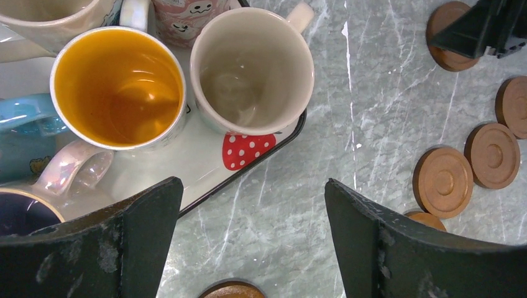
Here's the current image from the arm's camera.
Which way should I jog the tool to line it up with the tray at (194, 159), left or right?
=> left
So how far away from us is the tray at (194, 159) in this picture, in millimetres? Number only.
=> 314
